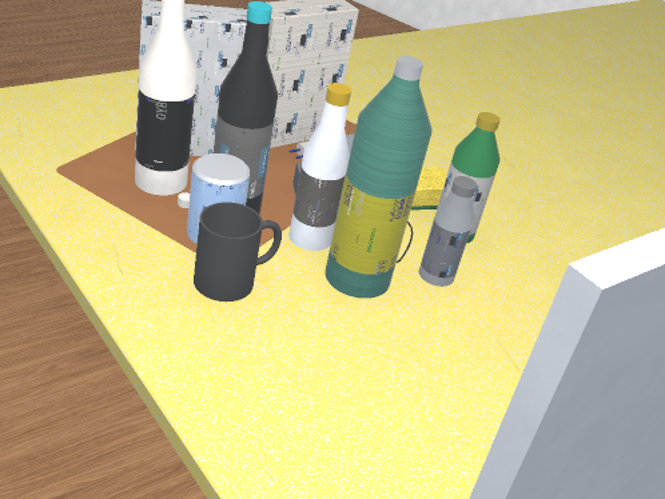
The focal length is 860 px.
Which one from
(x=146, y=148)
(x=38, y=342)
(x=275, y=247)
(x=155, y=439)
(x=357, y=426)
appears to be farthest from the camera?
(x=38, y=342)

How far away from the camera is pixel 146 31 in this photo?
3.873 ft

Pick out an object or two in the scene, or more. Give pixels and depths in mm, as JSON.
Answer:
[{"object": "bottle", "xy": [166, 99], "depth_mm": 1126}, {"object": "box", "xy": [307, 60], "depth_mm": 1313}]

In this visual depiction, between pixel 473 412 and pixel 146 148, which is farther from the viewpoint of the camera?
pixel 146 148

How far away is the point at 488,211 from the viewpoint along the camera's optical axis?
1.335m

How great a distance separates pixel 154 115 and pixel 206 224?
19.2 centimetres

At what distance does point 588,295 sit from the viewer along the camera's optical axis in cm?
39.6

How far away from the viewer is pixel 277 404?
937 mm

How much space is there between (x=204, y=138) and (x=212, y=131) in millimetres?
17

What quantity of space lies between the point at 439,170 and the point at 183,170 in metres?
0.396

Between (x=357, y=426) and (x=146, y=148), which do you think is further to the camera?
(x=146, y=148)

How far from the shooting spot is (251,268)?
1.049 meters

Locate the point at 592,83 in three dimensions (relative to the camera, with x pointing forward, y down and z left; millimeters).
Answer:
(1814, -347, -541)

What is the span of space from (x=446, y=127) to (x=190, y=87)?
563 mm

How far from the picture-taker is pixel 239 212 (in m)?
1.065

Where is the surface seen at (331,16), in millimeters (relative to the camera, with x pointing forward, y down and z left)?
(1290, -351, 1)

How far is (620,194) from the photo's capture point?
145.1 cm

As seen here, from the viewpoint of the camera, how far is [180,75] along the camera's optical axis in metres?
1.113
